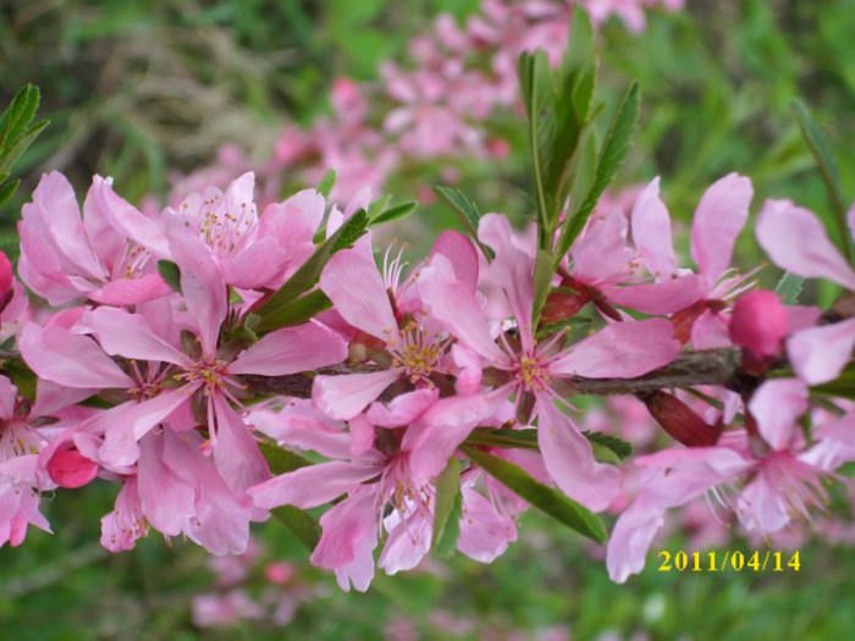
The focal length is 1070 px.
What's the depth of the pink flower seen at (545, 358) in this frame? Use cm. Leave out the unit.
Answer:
12.1
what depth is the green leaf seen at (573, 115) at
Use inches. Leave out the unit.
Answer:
4.3
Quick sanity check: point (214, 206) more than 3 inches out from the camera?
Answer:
yes
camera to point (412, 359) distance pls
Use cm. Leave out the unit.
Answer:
11.9
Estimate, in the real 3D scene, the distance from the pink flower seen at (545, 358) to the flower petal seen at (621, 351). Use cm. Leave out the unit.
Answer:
1.1
